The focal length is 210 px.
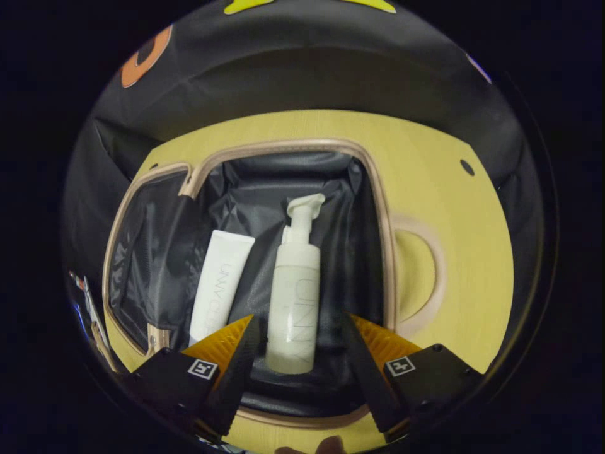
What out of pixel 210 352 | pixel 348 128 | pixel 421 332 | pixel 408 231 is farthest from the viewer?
pixel 348 128

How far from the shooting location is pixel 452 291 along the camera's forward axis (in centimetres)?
22.0

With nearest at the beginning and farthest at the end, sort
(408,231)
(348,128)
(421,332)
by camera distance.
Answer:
1. (421,332)
2. (408,231)
3. (348,128)

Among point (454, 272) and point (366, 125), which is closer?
point (454, 272)

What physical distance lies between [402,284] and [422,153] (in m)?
0.31

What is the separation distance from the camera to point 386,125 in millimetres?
402

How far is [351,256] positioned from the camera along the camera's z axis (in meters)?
0.21

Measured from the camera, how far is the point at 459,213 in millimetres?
281

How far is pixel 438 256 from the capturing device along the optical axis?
24.8cm

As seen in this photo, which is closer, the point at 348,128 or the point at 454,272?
the point at 454,272

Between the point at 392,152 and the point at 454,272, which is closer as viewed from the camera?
the point at 454,272

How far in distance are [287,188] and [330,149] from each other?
8.3 centimetres

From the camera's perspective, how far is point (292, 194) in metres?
0.27

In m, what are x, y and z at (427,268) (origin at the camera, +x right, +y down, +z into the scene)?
(0.174, 0.061, 0.243)

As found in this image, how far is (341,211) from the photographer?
0.806 ft

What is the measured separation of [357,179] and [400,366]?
0.709 feet

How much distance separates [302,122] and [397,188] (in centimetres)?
27.1

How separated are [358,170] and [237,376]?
243 mm

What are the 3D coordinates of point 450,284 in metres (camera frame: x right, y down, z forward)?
(0.209, 0.085, 0.226)

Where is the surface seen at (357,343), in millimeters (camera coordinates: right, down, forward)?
(33, 76, 100)

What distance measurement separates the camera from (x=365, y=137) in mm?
378

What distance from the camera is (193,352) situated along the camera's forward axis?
8.2cm

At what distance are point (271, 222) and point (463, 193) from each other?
353 mm
